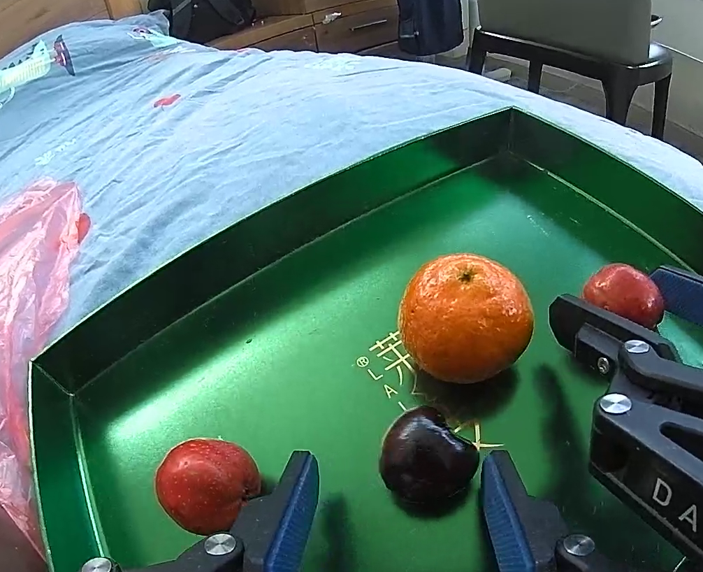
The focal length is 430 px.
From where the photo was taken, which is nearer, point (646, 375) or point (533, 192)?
point (646, 375)

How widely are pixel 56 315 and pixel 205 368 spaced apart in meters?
0.125

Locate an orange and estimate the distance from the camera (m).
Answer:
(467, 317), 0.126 m

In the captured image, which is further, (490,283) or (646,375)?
(490,283)

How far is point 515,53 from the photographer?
2.746 ft

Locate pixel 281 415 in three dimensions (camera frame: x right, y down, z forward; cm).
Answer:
(-2.7, 4.8, 15.4)

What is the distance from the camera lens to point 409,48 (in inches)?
53.61

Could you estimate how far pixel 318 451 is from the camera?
142 mm

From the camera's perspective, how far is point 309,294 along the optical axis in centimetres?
19.4

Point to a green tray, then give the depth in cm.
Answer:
(282, 223), 20.4 cm

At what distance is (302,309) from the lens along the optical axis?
0.188 metres

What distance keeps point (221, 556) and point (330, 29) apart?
1648 millimetres

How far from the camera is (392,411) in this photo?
5.80 inches

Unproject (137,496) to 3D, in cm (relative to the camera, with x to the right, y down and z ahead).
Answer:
(-8.8, 7.9, 14.0)

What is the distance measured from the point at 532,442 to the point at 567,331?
4.0 cm

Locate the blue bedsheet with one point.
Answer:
[170,111]

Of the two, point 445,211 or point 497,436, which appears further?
point 445,211

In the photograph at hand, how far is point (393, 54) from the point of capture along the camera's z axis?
62.23 inches

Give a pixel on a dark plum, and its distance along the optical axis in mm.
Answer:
(427, 455), 111 mm

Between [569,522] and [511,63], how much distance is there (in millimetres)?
2046

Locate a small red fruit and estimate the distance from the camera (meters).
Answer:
(207, 485), 0.111 meters

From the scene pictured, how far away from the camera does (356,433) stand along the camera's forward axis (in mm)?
144
